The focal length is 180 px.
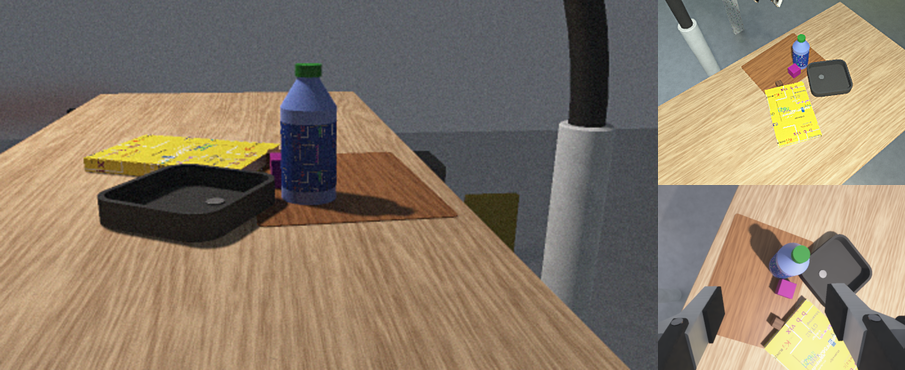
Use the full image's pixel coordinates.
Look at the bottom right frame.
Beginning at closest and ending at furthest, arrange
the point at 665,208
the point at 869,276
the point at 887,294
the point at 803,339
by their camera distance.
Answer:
the point at 803,339 < the point at 869,276 < the point at 887,294 < the point at 665,208

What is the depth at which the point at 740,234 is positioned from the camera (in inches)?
16.93

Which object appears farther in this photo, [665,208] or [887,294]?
[665,208]

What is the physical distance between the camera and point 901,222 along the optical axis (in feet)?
1.765

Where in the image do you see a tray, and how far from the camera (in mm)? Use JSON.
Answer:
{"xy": [836, 267], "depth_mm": 477}

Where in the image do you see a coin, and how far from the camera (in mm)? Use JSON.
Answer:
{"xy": [823, 274], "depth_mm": 465}

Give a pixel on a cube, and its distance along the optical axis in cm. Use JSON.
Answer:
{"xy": [785, 288], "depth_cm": 40.8}

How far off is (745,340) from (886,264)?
436mm

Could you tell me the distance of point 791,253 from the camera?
313 millimetres

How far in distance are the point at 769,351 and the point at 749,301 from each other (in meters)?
0.122

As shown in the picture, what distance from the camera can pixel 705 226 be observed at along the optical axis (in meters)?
1.296

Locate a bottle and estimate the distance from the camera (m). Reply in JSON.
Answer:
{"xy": [790, 261], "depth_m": 0.316}

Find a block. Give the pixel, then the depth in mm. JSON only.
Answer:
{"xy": [777, 323], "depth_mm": 411}

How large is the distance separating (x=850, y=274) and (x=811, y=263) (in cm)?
11.1

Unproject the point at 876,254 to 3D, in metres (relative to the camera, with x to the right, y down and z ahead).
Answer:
(0.266, -0.063, 0.511)

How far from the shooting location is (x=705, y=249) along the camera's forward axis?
128.6 cm

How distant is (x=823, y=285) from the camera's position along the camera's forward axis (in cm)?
46.5

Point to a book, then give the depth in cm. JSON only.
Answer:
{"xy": [812, 349], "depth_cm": 43.0}

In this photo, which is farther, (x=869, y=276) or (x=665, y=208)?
(x=665, y=208)

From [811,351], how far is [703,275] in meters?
0.311

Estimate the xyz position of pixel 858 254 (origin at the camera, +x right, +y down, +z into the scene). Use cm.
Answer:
(19.7, -6.0, 46.5)

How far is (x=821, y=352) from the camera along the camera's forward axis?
0.434 metres

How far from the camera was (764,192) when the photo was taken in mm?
453
